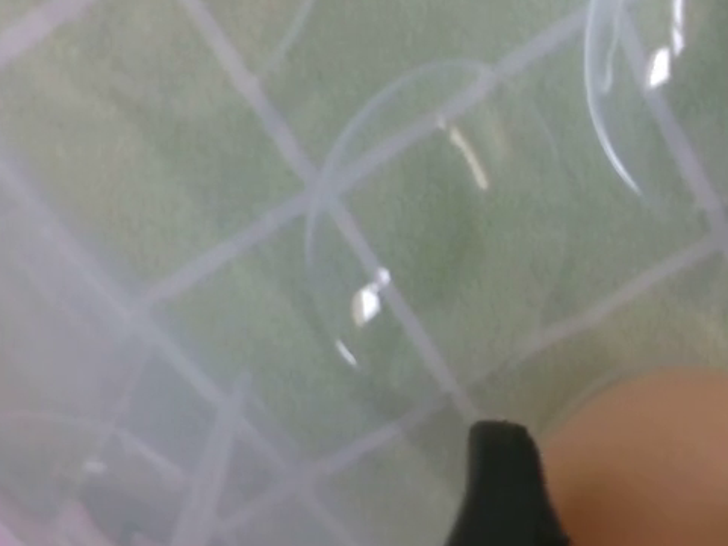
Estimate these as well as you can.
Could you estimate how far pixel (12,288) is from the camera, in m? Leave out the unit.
0.154
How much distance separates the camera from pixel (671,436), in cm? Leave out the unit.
11.0
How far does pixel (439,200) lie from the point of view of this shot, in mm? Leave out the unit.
144
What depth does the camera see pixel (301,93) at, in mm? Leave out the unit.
141
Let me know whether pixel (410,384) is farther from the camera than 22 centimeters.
No.
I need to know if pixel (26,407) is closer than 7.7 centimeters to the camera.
No.
